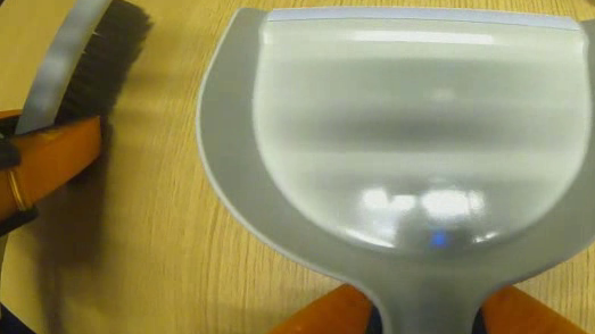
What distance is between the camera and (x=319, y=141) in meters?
0.16

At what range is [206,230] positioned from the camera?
7.05 inches

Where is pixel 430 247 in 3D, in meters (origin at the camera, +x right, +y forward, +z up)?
(0.052, 0.141, -0.039)

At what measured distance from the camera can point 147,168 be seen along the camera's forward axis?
0.20m

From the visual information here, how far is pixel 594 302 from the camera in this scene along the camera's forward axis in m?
0.12

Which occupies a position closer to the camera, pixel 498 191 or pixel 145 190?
pixel 498 191

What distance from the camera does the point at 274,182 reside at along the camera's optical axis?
0.16 metres

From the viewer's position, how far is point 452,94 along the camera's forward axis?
14.9 centimetres

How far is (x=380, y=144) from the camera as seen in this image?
6.14 inches

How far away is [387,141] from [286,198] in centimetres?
5.3

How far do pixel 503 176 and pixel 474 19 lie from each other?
0.288 feet

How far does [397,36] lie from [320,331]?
0.15m

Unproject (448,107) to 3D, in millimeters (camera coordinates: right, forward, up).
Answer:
(67, 149, 30)

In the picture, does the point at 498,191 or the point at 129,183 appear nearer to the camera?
the point at 498,191

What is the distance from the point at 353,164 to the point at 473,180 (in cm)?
5.3

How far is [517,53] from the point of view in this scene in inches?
5.55

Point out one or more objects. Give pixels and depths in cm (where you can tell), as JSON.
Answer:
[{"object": "broom", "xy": [83, 51]}, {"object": "grey dustpan", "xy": [419, 119], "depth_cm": 15.3}]
